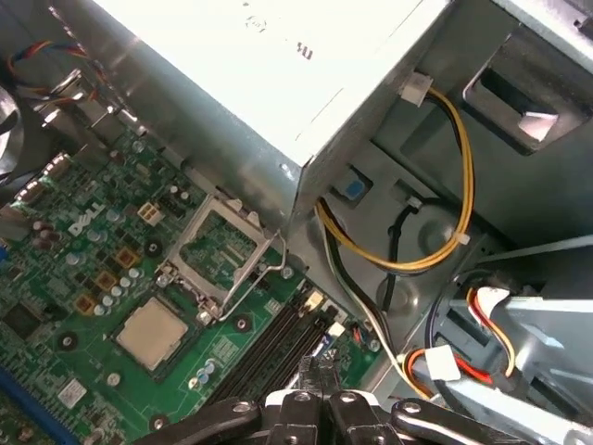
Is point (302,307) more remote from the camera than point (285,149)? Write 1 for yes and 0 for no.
1
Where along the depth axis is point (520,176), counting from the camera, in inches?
7.5
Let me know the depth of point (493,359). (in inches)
9.5
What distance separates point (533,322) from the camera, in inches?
7.0
